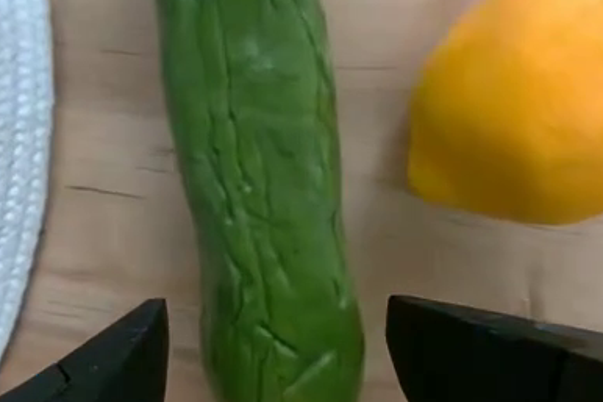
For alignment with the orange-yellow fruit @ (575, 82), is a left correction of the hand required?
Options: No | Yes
No

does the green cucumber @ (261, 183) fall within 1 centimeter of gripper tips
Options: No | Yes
No

